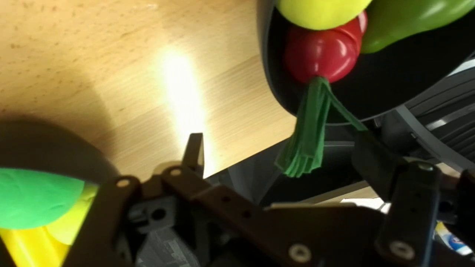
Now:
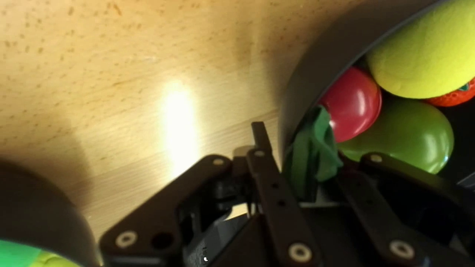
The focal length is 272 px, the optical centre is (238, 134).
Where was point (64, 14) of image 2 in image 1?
out of view
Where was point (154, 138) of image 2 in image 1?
[165, 86]
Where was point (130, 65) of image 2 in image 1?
[134, 14]
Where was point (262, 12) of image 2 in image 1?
out of view
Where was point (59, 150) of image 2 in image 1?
[83, 104]
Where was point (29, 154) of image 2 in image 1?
[58, 111]
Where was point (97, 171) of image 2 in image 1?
[118, 122]
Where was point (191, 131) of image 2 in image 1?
[197, 76]
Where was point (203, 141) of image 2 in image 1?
[208, 85]
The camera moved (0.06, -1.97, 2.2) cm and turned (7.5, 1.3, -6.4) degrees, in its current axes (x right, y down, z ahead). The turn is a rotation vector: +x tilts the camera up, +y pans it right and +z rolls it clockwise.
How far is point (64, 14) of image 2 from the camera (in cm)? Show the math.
Match in image 1: out of view, so can't triangulate
Estimated depth ≈ 13.3 cm
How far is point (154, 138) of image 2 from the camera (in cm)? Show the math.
Match in image 1: (165, 86)
Lens distortion: small
With the camera's turn undone = (165, 86) rotated by (-7.5, -1.3, 6.4) degrees = (163, 114)
Disparity in y = 114 − 138 = -24 px
Pixels from centre = 114 − 134 = -20 px
Depth = (focal length × move down − pixels from centre × move ahead) / disparity = (272 × (-1.97) − (-20) × 2.2) / (-24) = (-535.84 − (-44)) / (-24) = -491.84 / (-24) = 20.5 cm
